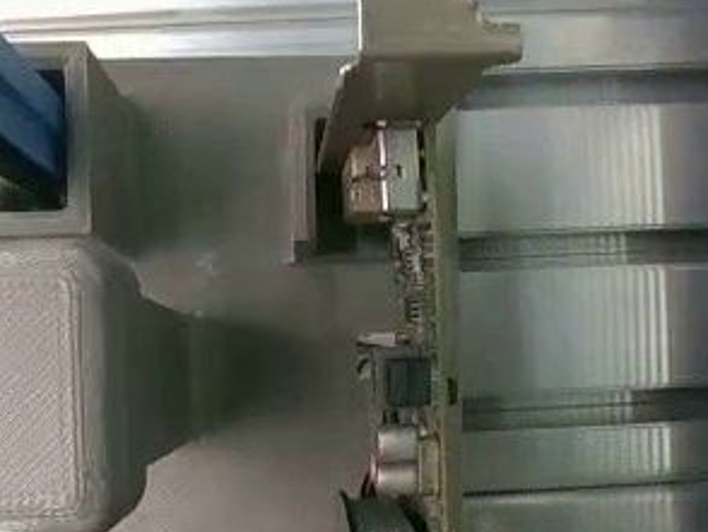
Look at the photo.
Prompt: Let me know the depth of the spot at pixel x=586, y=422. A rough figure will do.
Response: 23 cm

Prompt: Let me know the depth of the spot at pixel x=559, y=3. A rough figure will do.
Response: 24 cm

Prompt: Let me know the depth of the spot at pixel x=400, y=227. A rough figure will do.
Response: 17 cm

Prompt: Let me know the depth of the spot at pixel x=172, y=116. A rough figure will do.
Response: 23 cm

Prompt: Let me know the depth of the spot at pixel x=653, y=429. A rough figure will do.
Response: 23 cm

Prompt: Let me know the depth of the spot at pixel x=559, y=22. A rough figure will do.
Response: 24 cm

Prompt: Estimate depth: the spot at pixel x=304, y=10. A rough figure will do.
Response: 24 cm

